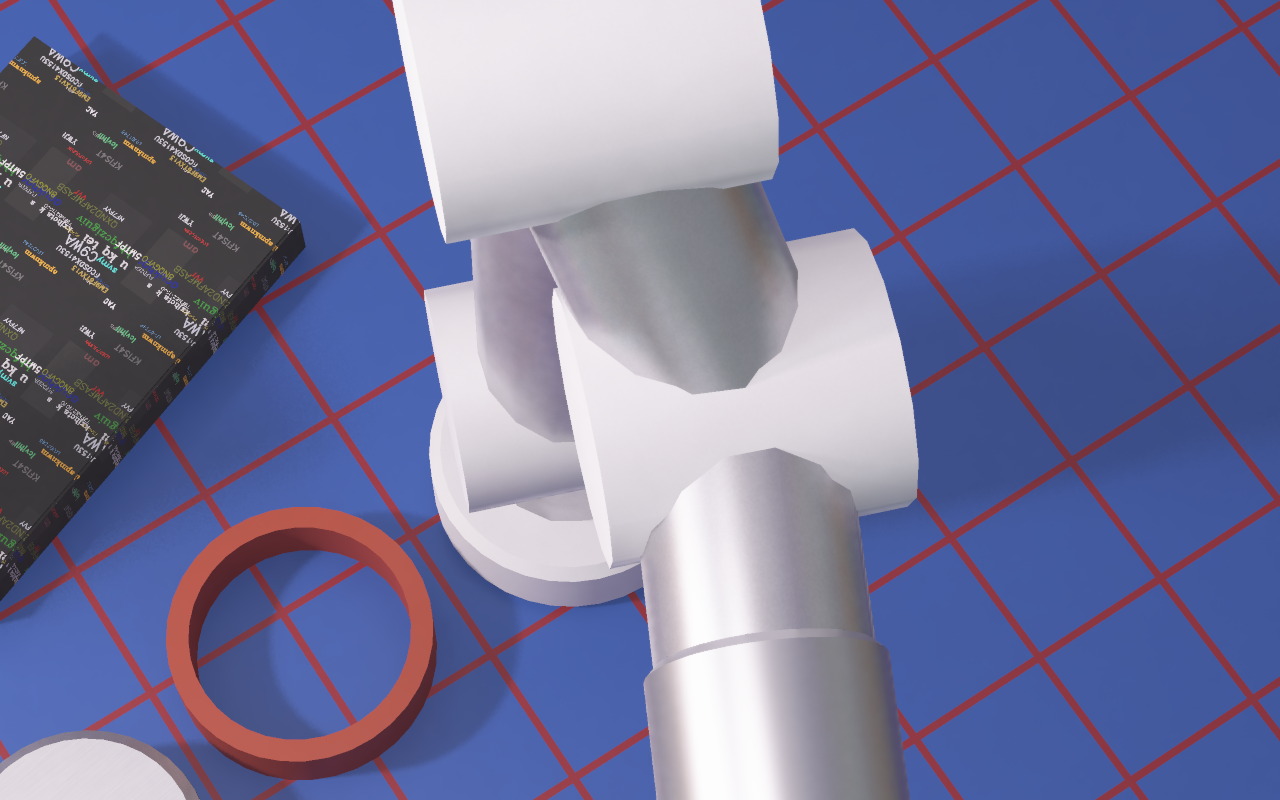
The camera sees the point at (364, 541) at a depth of 42.4 inches.
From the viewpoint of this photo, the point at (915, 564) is 43.4 inches away.
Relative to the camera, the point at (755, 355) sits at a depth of 30.5 inches.
